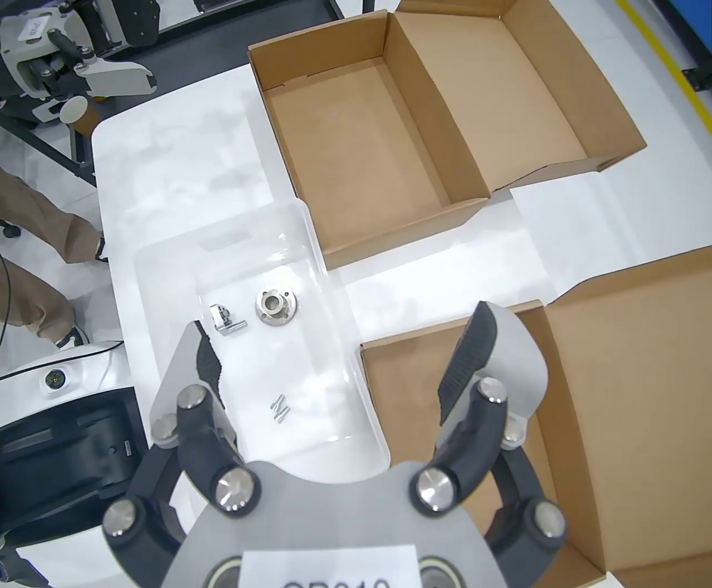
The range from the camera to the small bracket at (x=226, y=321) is 14.2 inches.
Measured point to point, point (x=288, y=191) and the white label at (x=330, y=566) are 15.9 inches apart.
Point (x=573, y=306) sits 11.1 inches from the camera.
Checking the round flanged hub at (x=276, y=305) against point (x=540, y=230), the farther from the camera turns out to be point (x=540, y=230).
